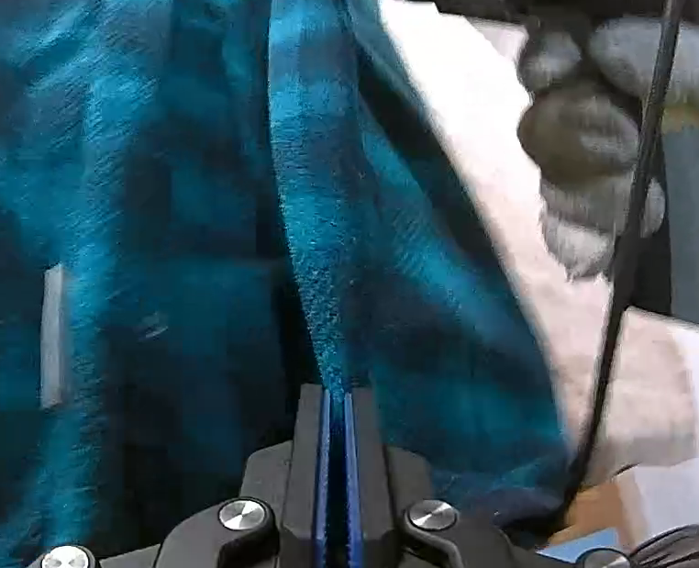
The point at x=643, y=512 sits 44.1 in from the camera.
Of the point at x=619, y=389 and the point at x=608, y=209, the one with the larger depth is the point at x=619, y=389.
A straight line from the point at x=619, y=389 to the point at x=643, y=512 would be 37.3 in long.
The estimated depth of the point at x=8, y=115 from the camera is 5.0 in.
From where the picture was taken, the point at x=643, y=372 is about 19.7 in away.
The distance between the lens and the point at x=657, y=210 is 6.1 in.
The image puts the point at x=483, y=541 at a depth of 2.9 in.
